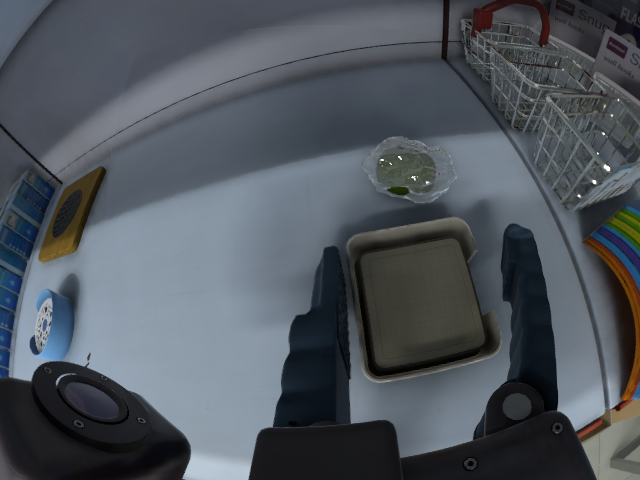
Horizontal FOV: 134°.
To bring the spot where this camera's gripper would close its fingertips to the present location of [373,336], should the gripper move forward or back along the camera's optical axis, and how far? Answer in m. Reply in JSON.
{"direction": "back", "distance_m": 0.033}

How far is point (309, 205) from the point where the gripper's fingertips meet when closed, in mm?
85

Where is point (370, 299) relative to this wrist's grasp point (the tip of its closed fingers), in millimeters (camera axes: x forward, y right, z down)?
(-21, 18, 22)

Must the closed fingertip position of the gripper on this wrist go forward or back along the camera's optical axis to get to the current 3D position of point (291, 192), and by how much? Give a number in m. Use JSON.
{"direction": "forward", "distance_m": 0.073}

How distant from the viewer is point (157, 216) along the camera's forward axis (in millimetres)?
307

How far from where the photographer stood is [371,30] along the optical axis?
318mm

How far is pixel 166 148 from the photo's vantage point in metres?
0.378

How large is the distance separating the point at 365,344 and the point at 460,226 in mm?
113

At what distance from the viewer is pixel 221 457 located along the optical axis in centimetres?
16.8

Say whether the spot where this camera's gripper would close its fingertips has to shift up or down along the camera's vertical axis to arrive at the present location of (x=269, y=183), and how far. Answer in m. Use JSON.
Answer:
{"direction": "up", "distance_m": 0.080}

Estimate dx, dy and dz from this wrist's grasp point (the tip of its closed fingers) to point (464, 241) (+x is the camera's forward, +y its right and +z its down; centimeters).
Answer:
(-1.4, 9.3, -1.8)

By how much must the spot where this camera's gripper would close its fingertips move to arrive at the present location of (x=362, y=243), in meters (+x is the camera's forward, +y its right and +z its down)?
(0.002, 0.015, -0.016)

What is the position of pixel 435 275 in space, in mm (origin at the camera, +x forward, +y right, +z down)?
(179, 81, 25)

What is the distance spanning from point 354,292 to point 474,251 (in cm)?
9.1

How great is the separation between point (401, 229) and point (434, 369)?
9.9 centimetres

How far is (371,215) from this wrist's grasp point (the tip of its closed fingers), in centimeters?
6.6

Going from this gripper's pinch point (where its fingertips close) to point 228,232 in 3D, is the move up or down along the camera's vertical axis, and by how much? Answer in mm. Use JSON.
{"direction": "up", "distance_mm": 27}

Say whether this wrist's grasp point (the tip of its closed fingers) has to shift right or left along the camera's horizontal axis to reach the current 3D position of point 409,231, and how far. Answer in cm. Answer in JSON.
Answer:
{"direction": "right", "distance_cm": 4.9}

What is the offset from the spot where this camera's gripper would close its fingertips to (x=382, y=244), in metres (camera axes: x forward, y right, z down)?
(0.007, 0.032, -0.015)

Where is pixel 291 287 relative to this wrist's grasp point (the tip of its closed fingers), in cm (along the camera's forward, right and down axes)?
(2.6, -4.1, 2.1)
